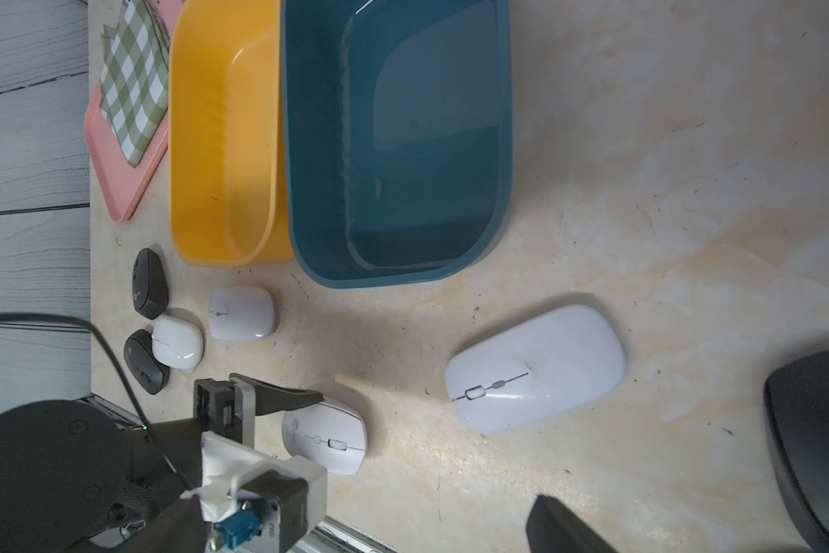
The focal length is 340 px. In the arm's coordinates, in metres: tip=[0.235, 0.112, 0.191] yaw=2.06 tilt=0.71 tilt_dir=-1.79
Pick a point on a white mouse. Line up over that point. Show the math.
White mouse: pixel (551, 364)
Spot straight below the gripper: (502, 385)
Error right in the picture ≈ 0.028 m
Error up in the picture ≈ 0.016 m
Picture right, in the arm's axes = (cos(yaw), sin(yaw)) = (cos(2.06), sin(2.06)) = (-0.470, 0.883)
Picture up, in the arm's axes = (-sin(yaw), cos(yaw)) = (-0.883, -0.470)
Move = error right · picture right + error up · picture up = 0.028 · (-0.470, 0.883) + 0.016 · (-0.883, -0.470) = (-0.027, 0.017) m
New position = tip + move = (0.235, 0.112) + (-0.027, 0.017) = (0.208, 0.129) m
Distance to move = √((-0.027)² + 0.017²) = 0.032 m
Lined up to begin with (within 0.02 m)? 0.032 ≥ 0.02, so no
